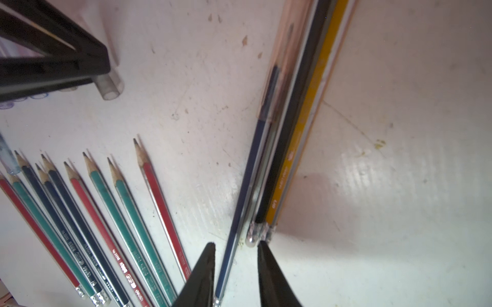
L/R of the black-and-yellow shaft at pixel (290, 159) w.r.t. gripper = right
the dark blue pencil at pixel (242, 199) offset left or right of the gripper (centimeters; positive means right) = 0.2
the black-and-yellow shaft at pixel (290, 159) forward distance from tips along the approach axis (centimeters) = 1.5
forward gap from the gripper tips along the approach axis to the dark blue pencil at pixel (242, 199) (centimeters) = 1.9
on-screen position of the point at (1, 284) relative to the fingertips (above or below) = below
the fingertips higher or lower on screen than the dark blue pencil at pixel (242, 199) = lower
